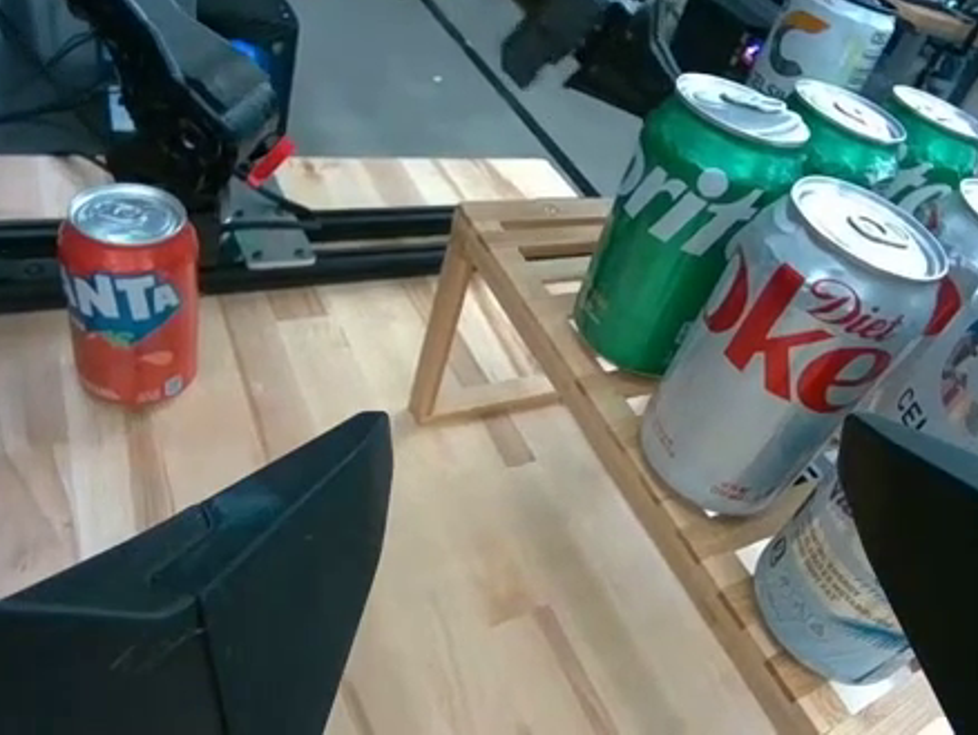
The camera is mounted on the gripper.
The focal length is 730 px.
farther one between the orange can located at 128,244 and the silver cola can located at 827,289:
orange can
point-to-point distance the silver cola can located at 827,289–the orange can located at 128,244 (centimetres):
33.2
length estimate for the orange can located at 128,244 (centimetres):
12.6
